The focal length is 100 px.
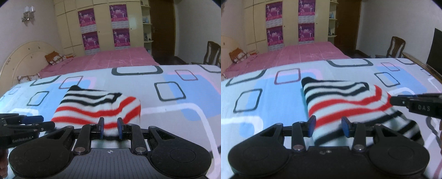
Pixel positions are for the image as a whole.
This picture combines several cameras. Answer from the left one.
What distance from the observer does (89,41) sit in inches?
88.08

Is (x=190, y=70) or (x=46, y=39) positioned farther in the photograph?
(x=46, y=39)

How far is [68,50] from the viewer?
7.701 feet

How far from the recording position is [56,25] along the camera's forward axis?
6.153ft

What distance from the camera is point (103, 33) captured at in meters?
2.112

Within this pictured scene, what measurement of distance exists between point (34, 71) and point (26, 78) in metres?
0.337

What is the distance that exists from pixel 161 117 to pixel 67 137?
247mm

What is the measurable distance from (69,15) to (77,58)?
1219 millimetres

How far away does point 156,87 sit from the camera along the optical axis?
35.4 cm

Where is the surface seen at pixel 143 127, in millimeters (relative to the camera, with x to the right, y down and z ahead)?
(80, 79, 231)

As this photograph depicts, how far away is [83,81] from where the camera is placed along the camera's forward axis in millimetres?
460

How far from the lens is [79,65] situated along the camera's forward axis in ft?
5.093

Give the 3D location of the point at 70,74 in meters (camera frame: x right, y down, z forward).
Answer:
(-0.227, -0.120, 0.555)

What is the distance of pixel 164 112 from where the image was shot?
0.258m

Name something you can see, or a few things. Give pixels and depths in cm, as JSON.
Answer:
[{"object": "wardrobe", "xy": [103, 24], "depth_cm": 198.3}]

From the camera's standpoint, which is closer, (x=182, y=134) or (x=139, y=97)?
(x=182, y=134)

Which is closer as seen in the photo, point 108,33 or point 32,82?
point 32,82
